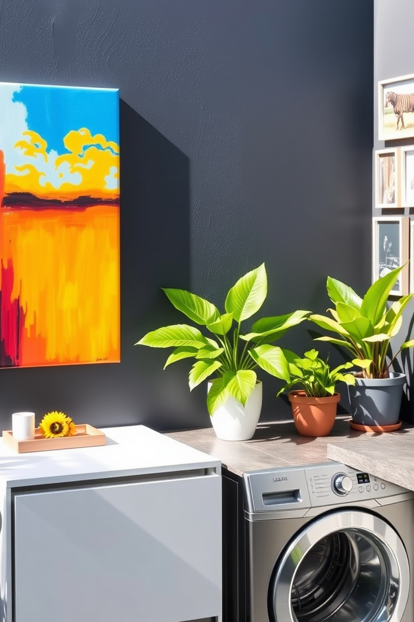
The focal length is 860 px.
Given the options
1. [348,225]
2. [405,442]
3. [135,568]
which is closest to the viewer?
[135,568]

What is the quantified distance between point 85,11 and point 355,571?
6.46 feet

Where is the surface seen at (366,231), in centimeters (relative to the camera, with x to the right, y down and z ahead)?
(61, -31, 331)

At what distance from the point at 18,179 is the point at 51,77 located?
37 cm

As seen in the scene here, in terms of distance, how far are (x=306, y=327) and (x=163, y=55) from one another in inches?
44.0

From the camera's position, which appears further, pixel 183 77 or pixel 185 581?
pixel 183 77

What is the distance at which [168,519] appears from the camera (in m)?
2.34

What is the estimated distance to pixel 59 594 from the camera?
7.29 ft

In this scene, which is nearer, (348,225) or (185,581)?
(185,581)

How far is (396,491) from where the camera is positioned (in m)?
2.53

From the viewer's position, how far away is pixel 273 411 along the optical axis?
10.5 feet

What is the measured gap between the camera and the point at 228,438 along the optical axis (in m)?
2.86

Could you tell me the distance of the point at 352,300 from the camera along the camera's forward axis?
3065 millimetres

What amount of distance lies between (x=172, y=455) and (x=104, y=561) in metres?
0.36

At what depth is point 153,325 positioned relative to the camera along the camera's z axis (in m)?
2.96

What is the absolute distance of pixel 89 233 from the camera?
2764mm

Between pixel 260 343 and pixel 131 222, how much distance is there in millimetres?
610

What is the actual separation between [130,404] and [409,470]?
3.24 ft

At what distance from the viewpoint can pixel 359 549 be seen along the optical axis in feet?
8.65

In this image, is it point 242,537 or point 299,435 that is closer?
point 242,537

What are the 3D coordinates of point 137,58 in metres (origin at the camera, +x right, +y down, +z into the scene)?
(-0.23, -0.85, 2.87)

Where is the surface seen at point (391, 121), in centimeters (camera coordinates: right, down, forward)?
(67, -69, 311)

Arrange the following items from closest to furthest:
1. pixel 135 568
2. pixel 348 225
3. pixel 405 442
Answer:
pixel 135 568 → pixel 405 442 → pixel 348 225
